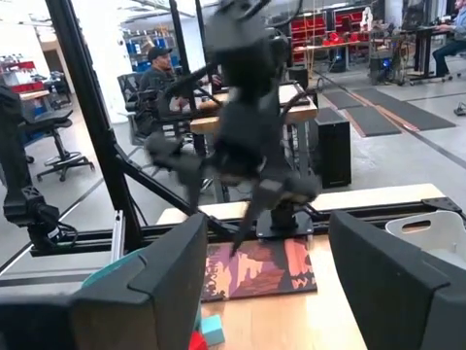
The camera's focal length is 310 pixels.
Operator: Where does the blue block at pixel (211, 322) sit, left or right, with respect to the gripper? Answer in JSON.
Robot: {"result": "left"}
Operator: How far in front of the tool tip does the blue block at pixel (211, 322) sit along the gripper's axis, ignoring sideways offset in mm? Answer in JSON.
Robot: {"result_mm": 277}
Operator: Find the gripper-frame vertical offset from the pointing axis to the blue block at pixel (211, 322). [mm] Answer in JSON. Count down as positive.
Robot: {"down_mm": 333}
